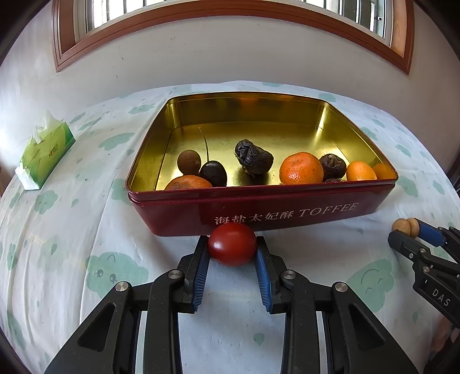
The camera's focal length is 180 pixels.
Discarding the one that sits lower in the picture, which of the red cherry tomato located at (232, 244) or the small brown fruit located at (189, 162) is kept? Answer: the small brown fruit
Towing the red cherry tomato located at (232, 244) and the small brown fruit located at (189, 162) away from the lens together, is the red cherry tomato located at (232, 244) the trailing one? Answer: yes
